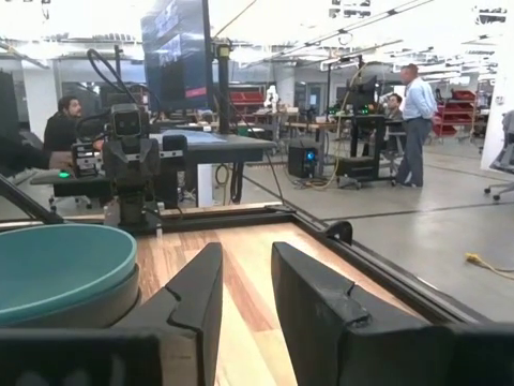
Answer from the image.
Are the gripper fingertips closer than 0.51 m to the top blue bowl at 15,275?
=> Yep
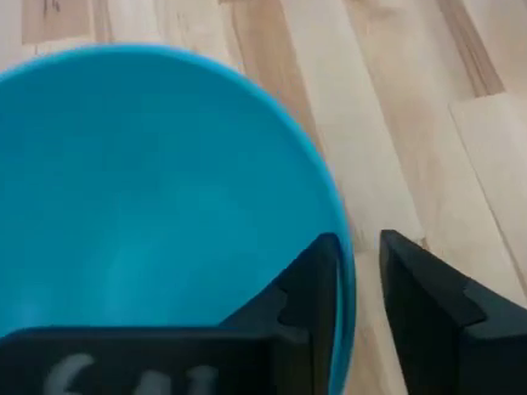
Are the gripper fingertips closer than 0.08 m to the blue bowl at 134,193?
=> Nope
